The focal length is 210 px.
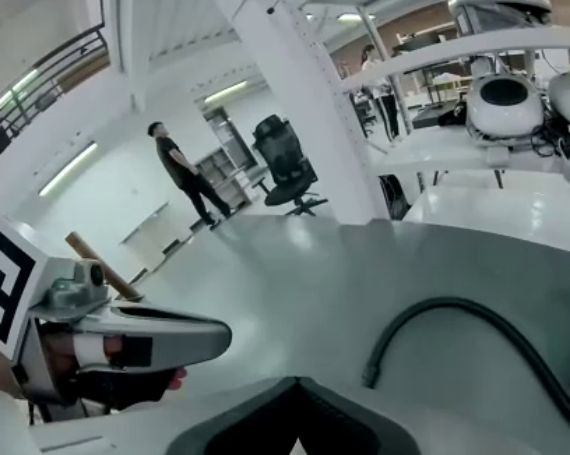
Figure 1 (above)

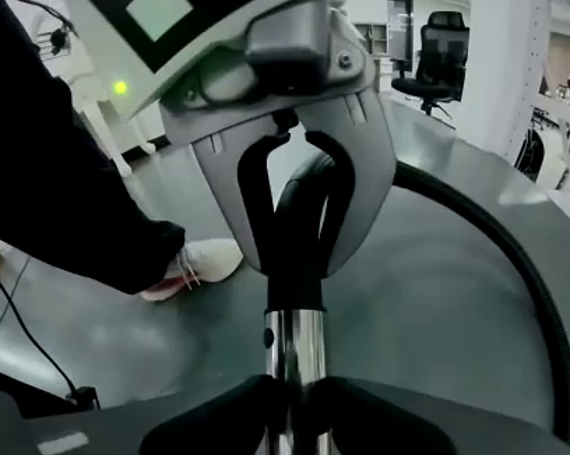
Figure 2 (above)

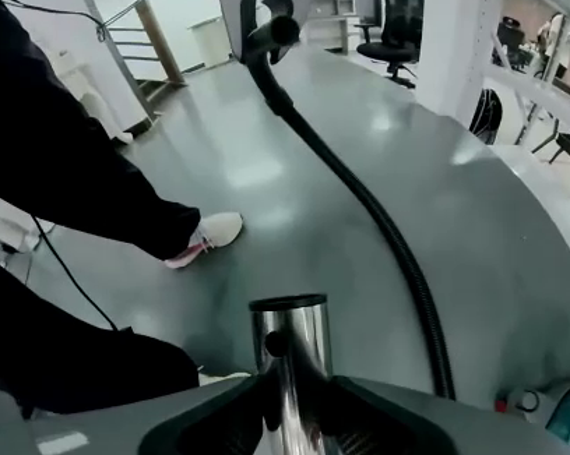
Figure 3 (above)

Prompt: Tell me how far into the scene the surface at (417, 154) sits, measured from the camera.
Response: 682 mm.

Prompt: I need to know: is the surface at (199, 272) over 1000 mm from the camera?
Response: No.

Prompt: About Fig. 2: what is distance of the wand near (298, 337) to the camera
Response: 99 mm.

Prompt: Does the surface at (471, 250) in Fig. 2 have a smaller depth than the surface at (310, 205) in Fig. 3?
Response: Yes.

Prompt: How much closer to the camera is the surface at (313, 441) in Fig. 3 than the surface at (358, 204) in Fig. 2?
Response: 47 mm.

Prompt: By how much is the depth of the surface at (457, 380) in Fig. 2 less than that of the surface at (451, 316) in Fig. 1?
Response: 321 mm.

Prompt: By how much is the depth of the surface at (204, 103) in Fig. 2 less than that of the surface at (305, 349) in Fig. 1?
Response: 606 mm.

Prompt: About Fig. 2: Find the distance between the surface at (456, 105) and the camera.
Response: 1574 mm.

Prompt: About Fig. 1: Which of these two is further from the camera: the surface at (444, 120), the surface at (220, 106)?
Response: The surface at (220, 106).

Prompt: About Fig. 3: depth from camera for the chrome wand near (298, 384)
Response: 75 mm.

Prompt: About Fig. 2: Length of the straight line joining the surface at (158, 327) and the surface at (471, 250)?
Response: 679 mm.

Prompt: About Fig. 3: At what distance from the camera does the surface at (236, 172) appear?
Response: 808 mm.

